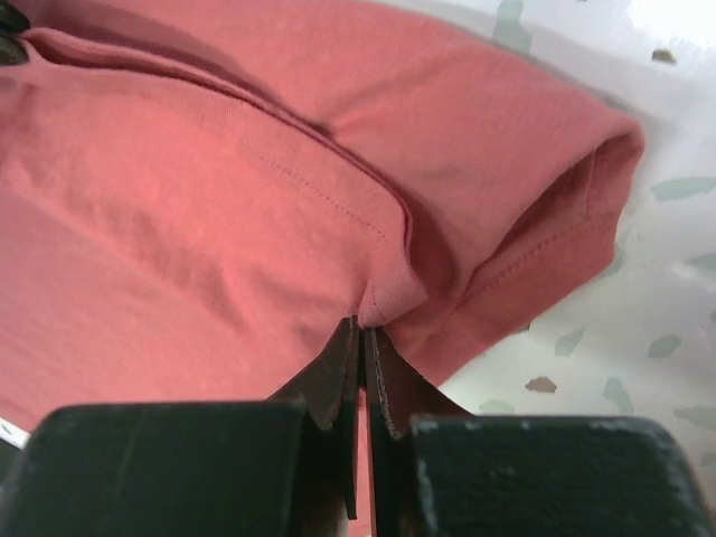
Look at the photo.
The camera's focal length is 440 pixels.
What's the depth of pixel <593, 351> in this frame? About 15.3 centimeters
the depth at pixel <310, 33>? About 11.9 centimeters
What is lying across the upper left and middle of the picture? It is a piece of folded, stitched cloth in a pinkish-red colour.
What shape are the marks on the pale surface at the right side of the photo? Irregular, angular patches
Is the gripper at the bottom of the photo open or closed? The gripper is closed, with its fingertips brought together.
